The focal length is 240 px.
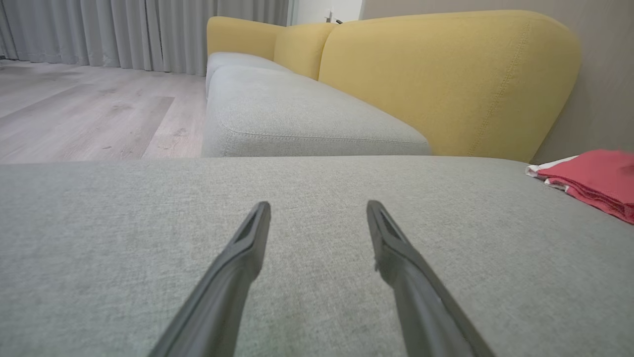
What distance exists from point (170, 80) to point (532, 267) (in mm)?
3084

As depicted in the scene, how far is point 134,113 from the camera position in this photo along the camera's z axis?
4.641ft

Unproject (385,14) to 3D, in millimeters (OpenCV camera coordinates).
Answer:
(390, -1005, 1360)

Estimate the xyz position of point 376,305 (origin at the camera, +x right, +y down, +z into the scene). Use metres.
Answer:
(0.028, 0.054, 0.112)

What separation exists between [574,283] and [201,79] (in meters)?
3.248

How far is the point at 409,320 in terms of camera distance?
67 mm

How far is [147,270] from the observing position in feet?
0.362

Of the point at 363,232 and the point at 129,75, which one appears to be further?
the point at 129,75

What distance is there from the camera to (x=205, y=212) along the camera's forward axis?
0.510 ft

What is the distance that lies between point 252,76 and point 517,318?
1.002 metres

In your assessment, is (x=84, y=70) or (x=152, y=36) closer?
(x=84, y=70)

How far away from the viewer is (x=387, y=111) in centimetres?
88.0

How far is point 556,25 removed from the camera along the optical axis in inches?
20.58

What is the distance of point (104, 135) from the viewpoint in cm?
109.2

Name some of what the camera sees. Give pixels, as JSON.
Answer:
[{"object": "garment", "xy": [592, 175]}]

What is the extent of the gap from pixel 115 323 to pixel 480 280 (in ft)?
0.582

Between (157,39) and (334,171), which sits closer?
(334,171)

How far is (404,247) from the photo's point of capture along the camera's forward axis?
0.256ft
